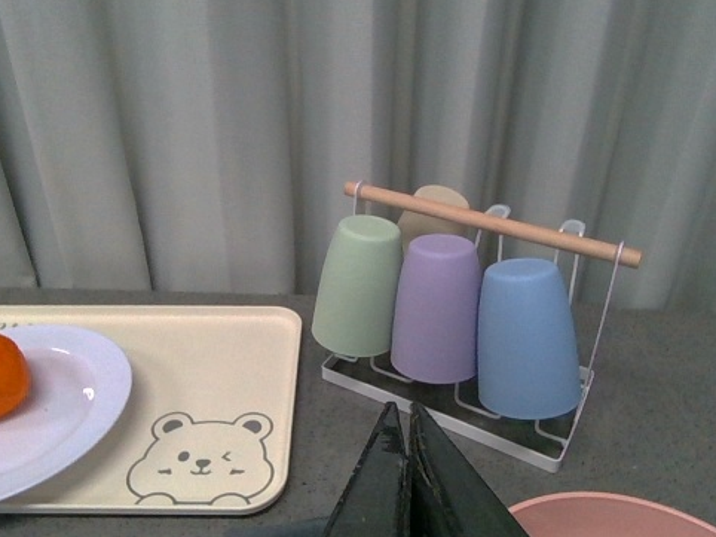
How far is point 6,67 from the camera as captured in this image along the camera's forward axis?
1.947 ft

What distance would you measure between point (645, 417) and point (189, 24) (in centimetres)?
55.6

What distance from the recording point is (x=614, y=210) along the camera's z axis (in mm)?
696

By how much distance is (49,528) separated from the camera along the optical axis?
41.7 cm

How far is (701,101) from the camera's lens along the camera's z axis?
1.982 feet

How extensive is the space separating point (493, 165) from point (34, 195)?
0.52m

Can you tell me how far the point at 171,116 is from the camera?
23.99 inches

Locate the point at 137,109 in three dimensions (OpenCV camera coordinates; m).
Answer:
(-0.232, -0.167, 0.617)

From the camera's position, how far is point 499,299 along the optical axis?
0.43m

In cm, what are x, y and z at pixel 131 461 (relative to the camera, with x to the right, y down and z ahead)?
(-18.5, 15.8, 47.2)

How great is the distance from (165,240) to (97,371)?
0.20 meters

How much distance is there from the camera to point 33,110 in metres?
0.59

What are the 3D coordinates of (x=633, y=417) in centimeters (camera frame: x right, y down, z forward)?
(24.9, 13.4, 53.5)

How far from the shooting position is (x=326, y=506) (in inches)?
17.38

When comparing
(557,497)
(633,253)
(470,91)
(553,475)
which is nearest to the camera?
(557,497)

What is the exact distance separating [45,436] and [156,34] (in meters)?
0.39

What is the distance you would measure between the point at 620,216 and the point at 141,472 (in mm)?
576

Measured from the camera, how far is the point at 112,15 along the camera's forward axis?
57.5cm

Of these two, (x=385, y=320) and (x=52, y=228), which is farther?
(x=52, y=228)

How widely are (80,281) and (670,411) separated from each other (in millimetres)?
654

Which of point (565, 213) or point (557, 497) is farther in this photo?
point (565, 213)

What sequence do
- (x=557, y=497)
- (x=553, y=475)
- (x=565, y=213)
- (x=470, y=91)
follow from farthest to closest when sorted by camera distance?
(x=565, y=213) → (x=470, y=91) → (x=553, y=475) → (x=557, y=497)

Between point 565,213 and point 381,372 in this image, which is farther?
point 565,213
